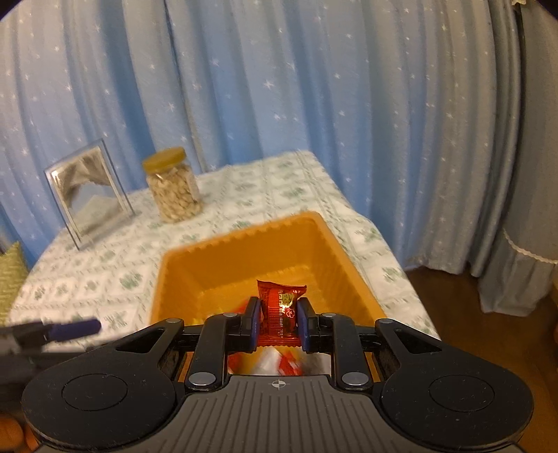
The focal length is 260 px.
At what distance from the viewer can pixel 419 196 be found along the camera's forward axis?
3.206 ft

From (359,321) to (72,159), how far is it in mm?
662

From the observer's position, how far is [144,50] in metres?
0.500

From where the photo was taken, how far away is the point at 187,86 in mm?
611

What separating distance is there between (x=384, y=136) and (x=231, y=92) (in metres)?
0.505

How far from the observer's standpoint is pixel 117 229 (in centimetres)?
55.2

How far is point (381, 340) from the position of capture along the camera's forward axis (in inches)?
3.11

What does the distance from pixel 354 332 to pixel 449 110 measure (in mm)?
1072

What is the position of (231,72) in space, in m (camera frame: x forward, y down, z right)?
(0.649, -0.499, -0.137)

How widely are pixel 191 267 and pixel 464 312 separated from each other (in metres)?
1.230

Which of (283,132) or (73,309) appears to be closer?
(73,309)

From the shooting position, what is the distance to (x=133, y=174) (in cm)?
77.4

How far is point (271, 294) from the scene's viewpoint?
141mm

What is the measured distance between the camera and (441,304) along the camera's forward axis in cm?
105.6

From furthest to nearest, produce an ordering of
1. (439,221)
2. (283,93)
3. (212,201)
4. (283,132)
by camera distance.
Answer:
(439,221) > (283,132) > (283,93) > (212,201)

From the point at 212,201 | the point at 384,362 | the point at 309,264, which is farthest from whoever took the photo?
the point at 212,201

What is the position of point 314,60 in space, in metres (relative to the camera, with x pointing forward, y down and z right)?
(0.649, -0.546, 0.108)

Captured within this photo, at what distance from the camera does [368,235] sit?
379mm

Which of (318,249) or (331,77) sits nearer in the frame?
(318,249)

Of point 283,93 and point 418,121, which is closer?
point 283,93

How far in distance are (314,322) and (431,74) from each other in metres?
0.967

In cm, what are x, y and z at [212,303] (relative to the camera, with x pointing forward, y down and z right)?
(32.6, 8.1, -8.4)

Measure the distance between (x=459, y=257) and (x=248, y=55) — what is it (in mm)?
1262
